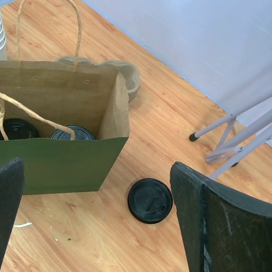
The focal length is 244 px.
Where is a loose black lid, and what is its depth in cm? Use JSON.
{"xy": [149, 199], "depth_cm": 51.8}
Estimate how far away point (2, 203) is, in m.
0.118
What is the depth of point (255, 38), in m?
0.544
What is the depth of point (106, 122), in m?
0.417
